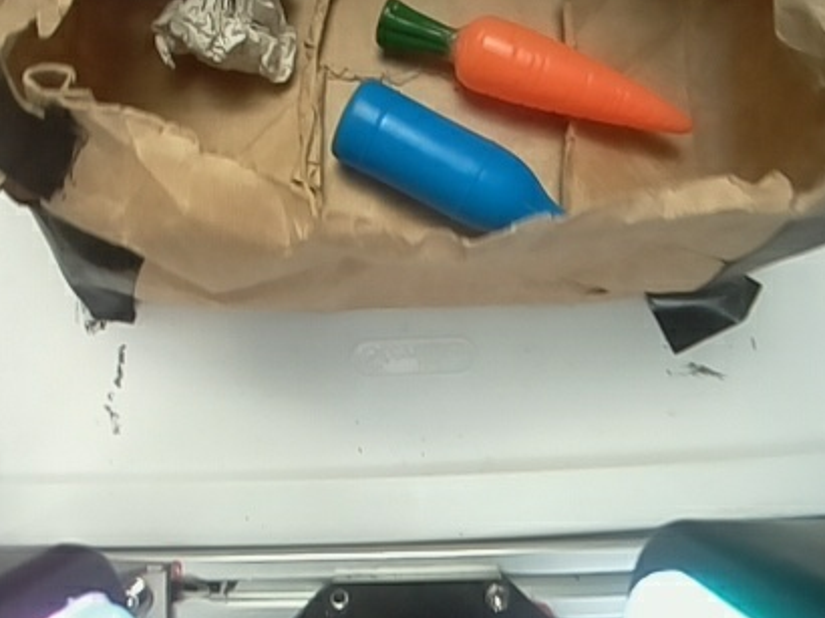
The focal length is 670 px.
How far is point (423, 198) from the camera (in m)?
0.25
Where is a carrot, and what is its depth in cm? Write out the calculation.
Position in the image: (558, 69)
Opposite edges: (378, 20), (689, 123)
Apparent span = √((689 − 378)² + (123 − 20)²) = 328 px
Actual span ≈ 12.6 cm
Depth = focal length × actual span / apparent span = 670 × 12.6 / 328 = 25.7 cm
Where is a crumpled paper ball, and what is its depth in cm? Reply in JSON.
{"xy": [224, 1], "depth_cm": 24.2}
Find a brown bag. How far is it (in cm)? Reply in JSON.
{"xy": [244, 234], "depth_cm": 14.2}
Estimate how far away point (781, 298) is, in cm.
26.5
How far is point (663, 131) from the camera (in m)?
0.25
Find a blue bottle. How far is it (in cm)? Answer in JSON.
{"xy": [437, 158], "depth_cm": 24.4}
